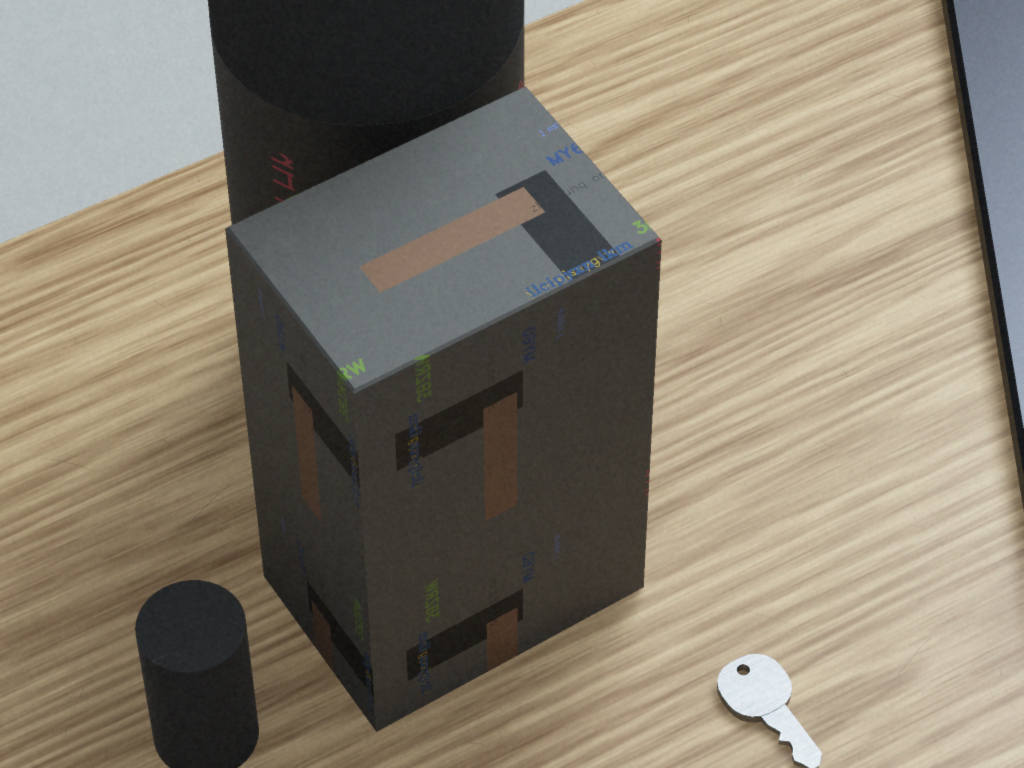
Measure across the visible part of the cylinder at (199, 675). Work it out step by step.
Actual size ≈ 3.0 cm
Endpoints: (144, 682), (251, 669)
Apparent size = √((251 − 144)² + (682 − 669)²) = 108 px
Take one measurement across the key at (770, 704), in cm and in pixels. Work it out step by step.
Actual size ≈ 4.0 cm
Endpoints: (729, 663), (821, 755)
Apparent size = √((821 − 729)² + (755 − 663)²) = 130 px
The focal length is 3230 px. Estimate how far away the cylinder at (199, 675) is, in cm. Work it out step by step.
Distance = focal length × actual size / apparent size = 3230 × 3.0 / 108 = 89.7 cm
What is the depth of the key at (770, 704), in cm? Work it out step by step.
Distance = focal length × actual size / apparent size = 3230 × 4.0 / 130 = 99.4 cm
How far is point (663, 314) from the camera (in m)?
1.03
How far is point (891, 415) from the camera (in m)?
1.01
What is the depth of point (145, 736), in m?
0.94
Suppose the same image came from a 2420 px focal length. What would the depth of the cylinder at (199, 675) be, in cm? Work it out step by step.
Distance = focal length × actual size / apparent size = 2420 × 3.0 / 108 = 67.2 cm
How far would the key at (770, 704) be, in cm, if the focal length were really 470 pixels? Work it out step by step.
Distance = focal length × actual size / apparent size = 470 × 4.0 / 130 = 14.5 cm
